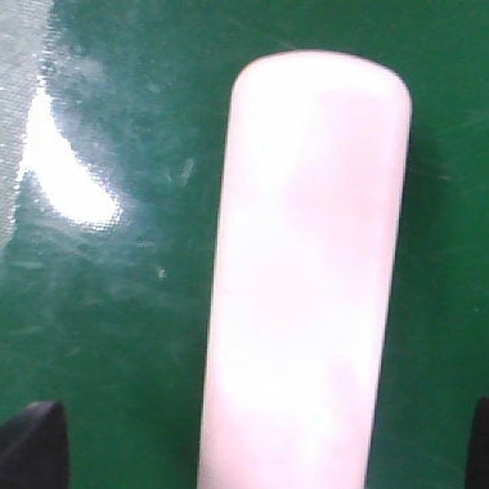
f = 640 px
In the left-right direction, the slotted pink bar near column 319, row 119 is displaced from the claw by 1.0 cm to the right.
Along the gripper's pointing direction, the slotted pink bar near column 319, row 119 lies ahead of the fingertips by 3.4 cm.
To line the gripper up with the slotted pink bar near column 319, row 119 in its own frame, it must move 5.7 cm up.
